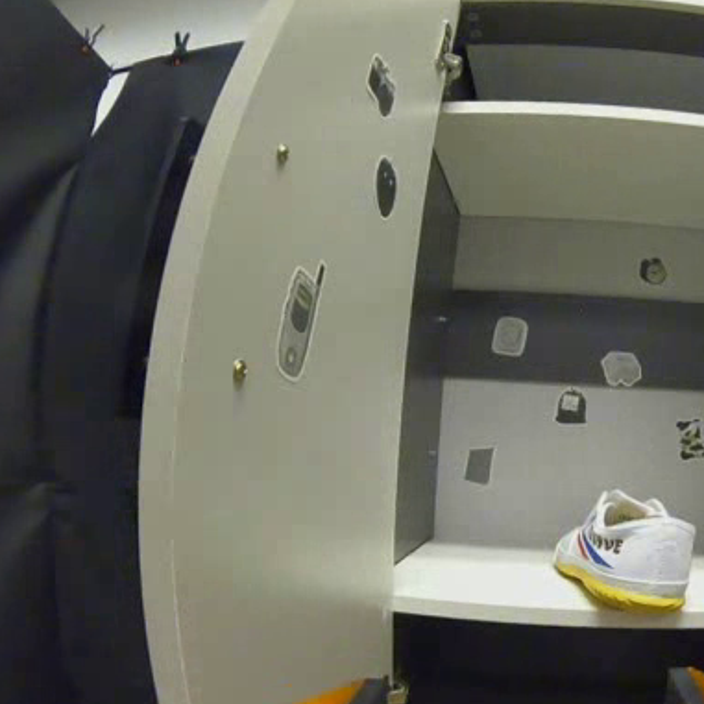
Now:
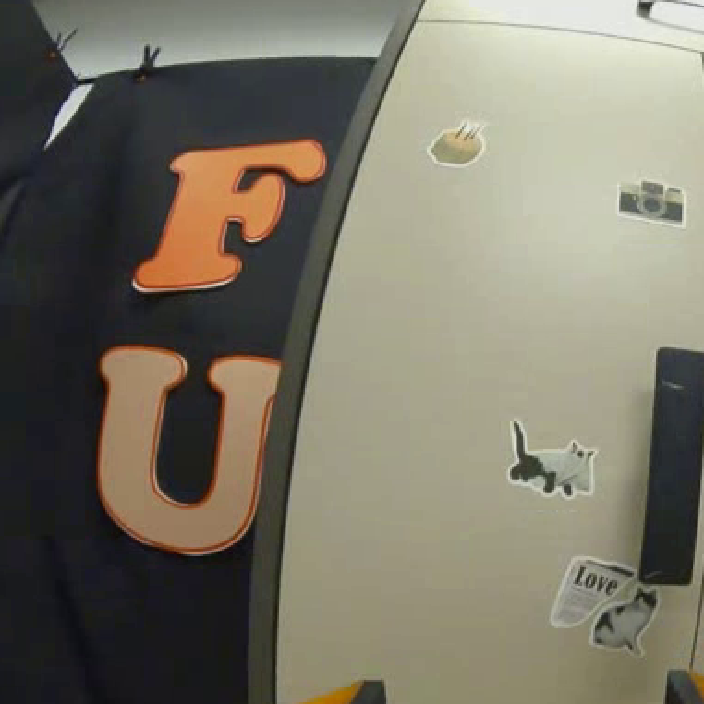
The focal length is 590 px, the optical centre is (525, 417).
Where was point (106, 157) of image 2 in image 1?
[152, 140]
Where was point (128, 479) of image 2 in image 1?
hidden
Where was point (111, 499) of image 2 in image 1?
hidden
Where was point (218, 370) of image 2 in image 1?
hidden
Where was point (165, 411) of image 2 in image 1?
hidden
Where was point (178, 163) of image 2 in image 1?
hidden
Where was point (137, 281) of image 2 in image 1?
hidden
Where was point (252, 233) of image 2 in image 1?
hidden
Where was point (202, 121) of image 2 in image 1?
hidden
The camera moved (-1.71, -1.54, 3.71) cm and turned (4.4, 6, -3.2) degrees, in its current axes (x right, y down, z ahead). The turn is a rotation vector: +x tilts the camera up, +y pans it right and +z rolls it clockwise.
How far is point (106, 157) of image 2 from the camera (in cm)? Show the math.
Same point in image 1: (152, 140)
Lens distortion: too large to triangulate
Estimated depth ≈ 73.0 cm
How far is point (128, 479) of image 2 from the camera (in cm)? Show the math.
Same point in image 1: hidden, so can't triangulate
Estimated depth ≈ 68.2 cm
